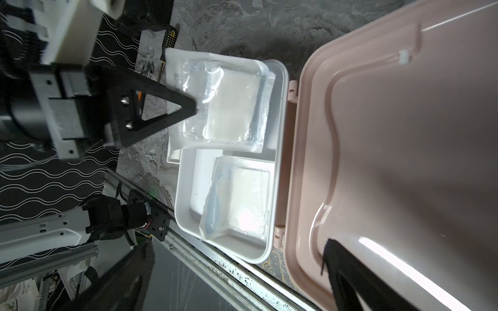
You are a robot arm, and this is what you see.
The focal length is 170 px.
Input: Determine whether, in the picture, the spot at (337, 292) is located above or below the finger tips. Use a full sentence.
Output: In the picture, the spot at (337, 292) is below the finger tips.
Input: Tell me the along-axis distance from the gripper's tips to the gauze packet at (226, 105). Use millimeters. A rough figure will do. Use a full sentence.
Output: The fingertips would draw level with the gauze packet at (226, 105) after a forward move of 133 mm.
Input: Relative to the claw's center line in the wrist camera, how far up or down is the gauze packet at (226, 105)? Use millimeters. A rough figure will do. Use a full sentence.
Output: In the end effector frame, the vertical misalignment between the approach axis and the gauze packet at (226, 105) is 45 mm up.
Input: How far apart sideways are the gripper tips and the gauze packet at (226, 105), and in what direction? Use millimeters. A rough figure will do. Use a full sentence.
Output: The lateral move that lines the hand up with the gauze packet at (226, 105) is 18 mm to the left.
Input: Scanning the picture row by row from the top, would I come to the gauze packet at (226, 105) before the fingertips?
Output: Yes.
